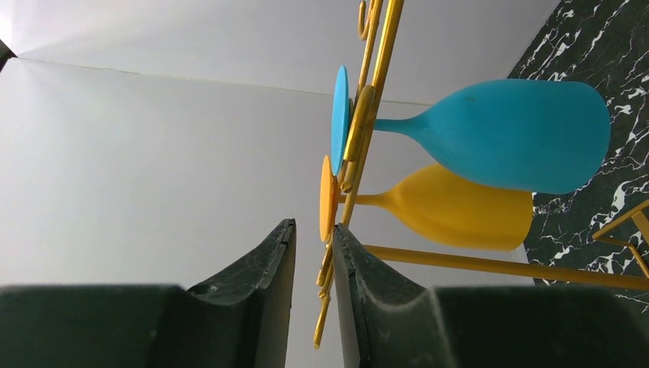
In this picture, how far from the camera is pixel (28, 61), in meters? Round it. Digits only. 0.65
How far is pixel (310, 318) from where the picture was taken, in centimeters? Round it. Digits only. 46
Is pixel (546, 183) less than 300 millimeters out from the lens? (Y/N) Y
